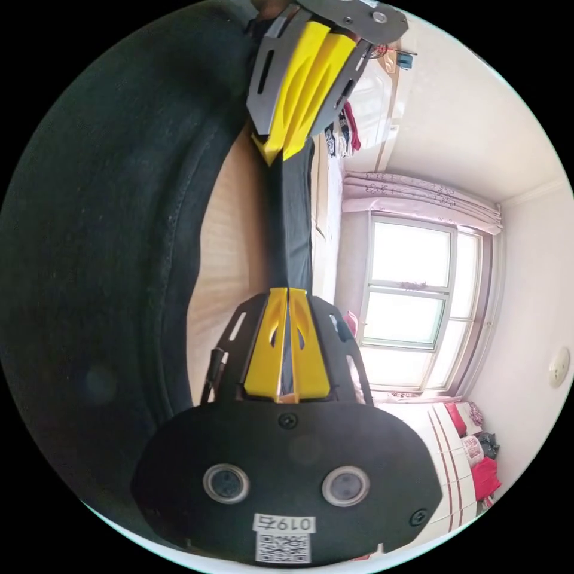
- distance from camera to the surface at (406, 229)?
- 212.7 centimeters
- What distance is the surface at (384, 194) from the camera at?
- 176.9 centimeters
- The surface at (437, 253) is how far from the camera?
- 200.9 centimeters
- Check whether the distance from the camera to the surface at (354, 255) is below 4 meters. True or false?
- true
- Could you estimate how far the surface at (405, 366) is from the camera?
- 236.7 centimeters
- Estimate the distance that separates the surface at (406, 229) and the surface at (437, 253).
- 66.3 centimeters
